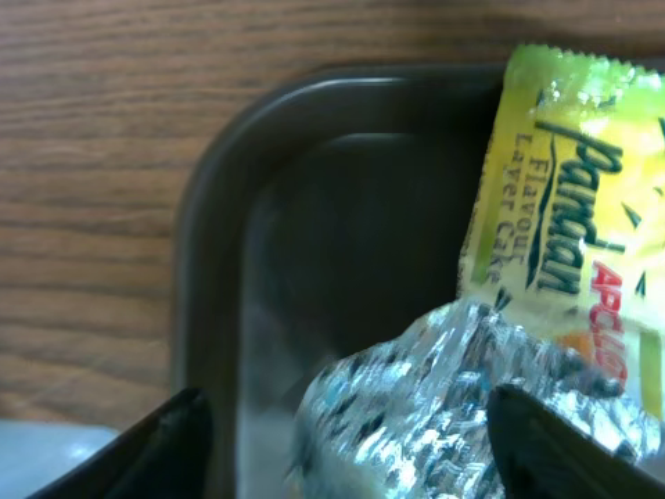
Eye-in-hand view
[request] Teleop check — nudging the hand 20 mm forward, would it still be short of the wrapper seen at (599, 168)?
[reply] yes
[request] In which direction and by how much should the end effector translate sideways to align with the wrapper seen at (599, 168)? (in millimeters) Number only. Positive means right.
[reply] 59
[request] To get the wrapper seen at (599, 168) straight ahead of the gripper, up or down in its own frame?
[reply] up
